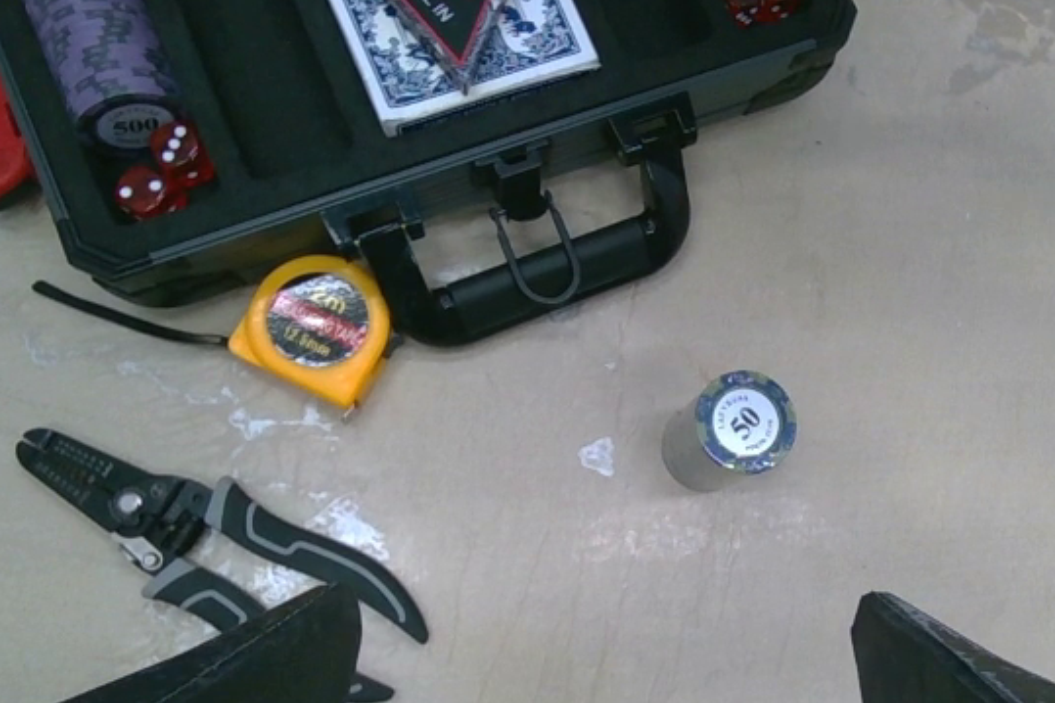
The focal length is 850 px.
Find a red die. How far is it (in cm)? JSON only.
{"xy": [177, 147], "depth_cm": 31.7}
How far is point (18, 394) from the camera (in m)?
0.340
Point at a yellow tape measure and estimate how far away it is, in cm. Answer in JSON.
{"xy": [310, 333], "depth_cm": 34.3}
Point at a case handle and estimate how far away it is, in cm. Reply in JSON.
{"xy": [455, 314], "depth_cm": 35.2}
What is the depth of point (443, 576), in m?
0.359
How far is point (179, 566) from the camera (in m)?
0.333
